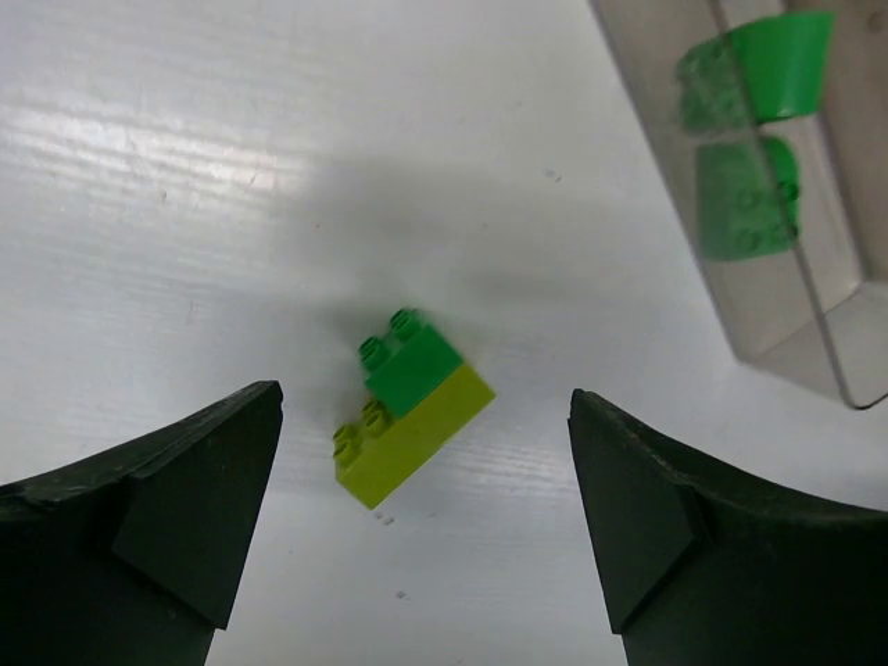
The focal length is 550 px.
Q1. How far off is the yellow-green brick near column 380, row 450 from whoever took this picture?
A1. Its depth is about 0.195m.

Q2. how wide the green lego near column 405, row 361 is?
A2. Roughly 0.031m.

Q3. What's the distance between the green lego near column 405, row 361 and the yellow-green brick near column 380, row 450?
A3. My estimate is 0.034m.

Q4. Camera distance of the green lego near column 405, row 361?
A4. Its depth is about 0.190m.

